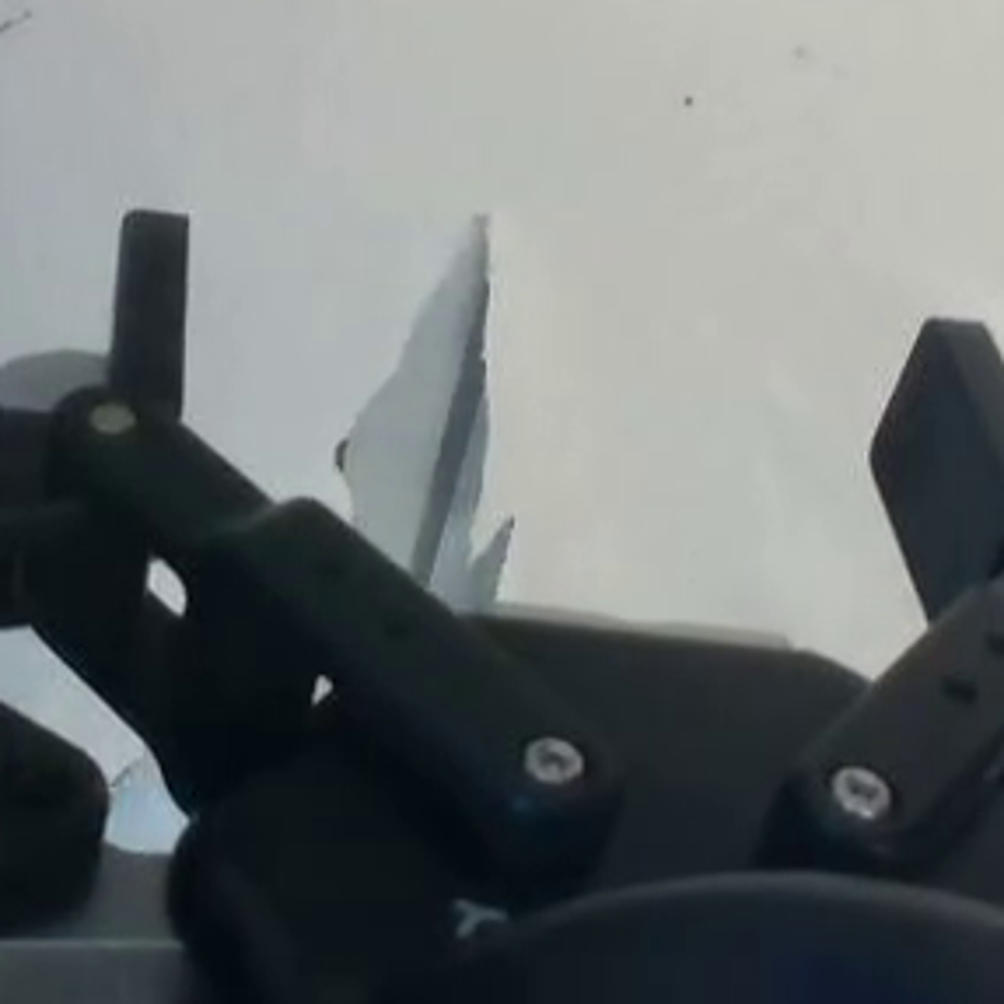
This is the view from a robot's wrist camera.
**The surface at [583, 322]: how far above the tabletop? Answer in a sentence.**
The surface at [583, 322] is 0.0 cm above the tabletop.

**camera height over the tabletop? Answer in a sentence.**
The camera is 56.2 cm above the tabletop.

